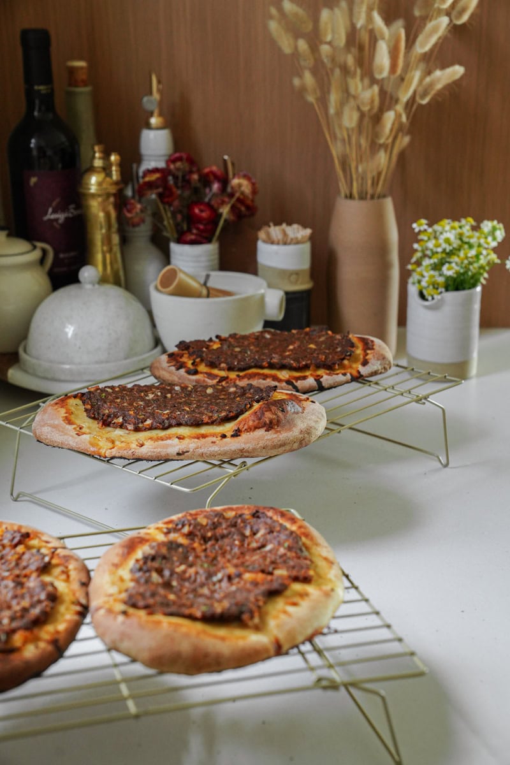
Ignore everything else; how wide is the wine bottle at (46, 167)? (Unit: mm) Around 71 mm
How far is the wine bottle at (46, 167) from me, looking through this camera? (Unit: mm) Around 1405 mm
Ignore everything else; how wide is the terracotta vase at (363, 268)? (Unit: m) Around 0.072 m
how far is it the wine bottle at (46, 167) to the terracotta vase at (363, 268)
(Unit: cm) Around 34.3 cm
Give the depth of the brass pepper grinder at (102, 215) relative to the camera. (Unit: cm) Around 141.5 cm
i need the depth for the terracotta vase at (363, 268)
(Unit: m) Around 1.431 m
